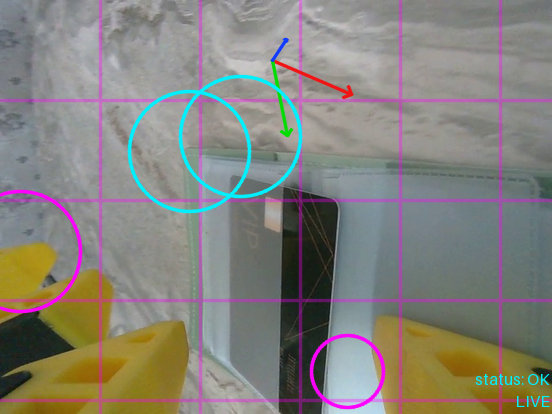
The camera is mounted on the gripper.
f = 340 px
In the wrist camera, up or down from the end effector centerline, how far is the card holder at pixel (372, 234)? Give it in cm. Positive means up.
2.4
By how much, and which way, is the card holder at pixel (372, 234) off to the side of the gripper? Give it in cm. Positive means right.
2.6
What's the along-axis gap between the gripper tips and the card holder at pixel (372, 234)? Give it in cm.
1.4
